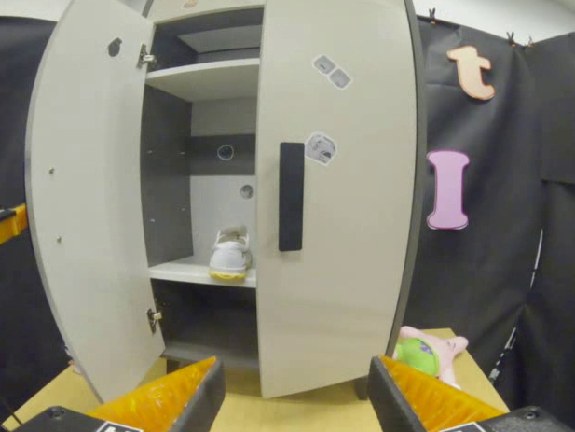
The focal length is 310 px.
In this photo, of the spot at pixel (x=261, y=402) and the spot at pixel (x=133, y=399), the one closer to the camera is the spot at pixel (x=133, y=399).
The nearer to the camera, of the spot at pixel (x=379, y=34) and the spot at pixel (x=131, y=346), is the spot at pixel (x=379, y=34).
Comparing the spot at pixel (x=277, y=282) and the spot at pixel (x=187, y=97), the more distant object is the spot at pixel (x=187, y=97).
